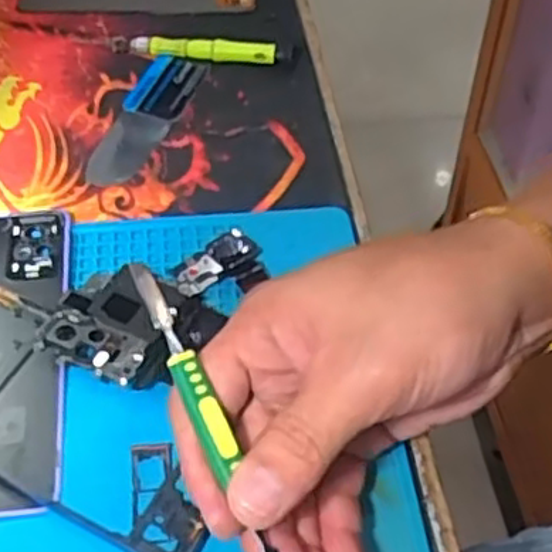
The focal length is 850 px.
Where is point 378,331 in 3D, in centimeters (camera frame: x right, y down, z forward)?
(3.1, 1.7, 26.5)

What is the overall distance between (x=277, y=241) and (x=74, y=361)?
11.5 centimetres

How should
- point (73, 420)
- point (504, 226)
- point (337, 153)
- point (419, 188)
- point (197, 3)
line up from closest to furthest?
point (504, 226) → point (73, 420) → point (337, 153) → point (197, 3) → point (419, 188)

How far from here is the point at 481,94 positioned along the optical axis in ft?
3.373

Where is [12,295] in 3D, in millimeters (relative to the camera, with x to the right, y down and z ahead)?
(-118, 9, 373)

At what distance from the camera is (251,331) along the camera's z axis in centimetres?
28.4

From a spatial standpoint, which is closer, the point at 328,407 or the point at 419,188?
the point at 328,407

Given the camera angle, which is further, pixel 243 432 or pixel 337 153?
pixel 337 153

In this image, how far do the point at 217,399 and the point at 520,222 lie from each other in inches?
4.64

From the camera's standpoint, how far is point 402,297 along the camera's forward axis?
26.7cm

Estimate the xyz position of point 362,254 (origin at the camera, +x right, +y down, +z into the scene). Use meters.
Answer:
(0.028, -0.007, 0.281)

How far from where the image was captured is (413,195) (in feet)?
4.925

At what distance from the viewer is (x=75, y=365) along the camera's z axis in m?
0.347

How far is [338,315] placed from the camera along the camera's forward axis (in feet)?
0.893

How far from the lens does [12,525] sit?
31.1 centimetres

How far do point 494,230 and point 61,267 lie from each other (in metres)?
0.200

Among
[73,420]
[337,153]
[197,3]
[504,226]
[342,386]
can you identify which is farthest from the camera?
[197,3]

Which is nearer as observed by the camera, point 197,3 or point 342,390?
point 342,390

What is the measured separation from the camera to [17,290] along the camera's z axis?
14.80 inches

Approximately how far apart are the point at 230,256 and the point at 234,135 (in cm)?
9.1

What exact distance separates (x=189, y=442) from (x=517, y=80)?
816mm

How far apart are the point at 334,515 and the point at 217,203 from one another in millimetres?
181

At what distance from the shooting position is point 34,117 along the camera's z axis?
0.468 meters
